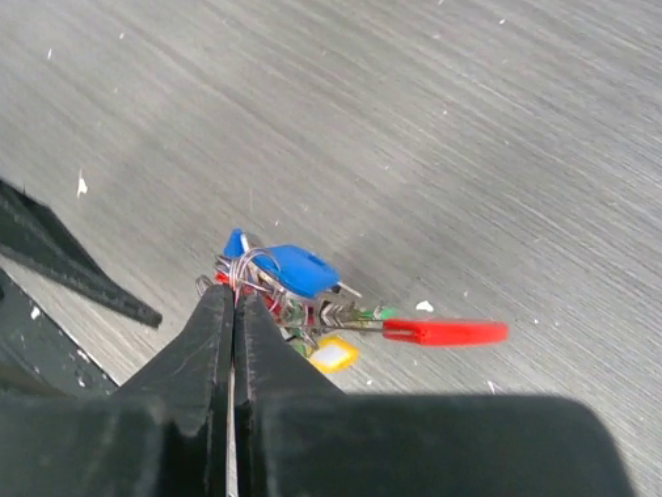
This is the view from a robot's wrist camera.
Find the distance between the surface at (429, 306) and the camera. Use cm. Digits only.

39.0

Is the surface at (338, 12) less than 70 cm from the camera?

Yes

Tell me the distance from the viewpoint to the surface at (384, 354). Use cm. Digits only.

39.2

How much distance separates the camera from the surface at (442, 227) (cm)? Digits only.

39.2

distance from camera to the surface at (479, 251) (cm)? Digits only.

38.7

